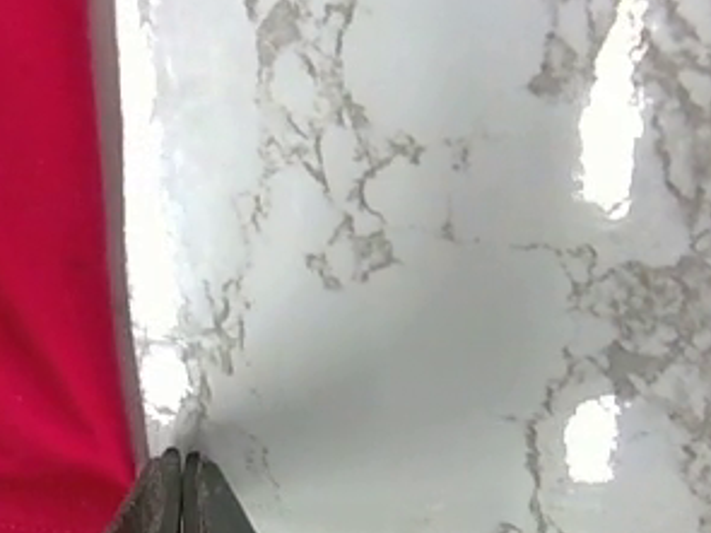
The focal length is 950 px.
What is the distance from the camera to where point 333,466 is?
145 mm

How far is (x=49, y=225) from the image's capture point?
13.6 cm

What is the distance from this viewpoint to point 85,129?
0.13 metres

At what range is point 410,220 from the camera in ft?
0.43

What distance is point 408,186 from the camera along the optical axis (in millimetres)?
131

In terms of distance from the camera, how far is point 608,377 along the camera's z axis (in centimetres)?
13.6

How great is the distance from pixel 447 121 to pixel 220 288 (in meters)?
0.04

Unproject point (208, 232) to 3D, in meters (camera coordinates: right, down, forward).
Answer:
(-0.021, -0.005, 0.136)

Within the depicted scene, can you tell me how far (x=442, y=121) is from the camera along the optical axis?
0.13m

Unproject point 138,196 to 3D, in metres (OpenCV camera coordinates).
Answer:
(-0.031, -0.010, 0.135)

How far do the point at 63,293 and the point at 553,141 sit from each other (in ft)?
0.24

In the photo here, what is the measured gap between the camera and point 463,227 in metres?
0.13

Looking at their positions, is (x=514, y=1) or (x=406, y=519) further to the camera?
(x=406, y=519)

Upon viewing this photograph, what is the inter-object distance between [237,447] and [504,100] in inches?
2.53

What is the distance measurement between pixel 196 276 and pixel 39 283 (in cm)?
2.4

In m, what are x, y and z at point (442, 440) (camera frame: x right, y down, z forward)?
(0.012, 0.026, 0.142)

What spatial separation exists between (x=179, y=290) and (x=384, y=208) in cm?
3.2

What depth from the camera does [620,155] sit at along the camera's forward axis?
5.02 inches

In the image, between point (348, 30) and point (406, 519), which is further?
point (406, 519)
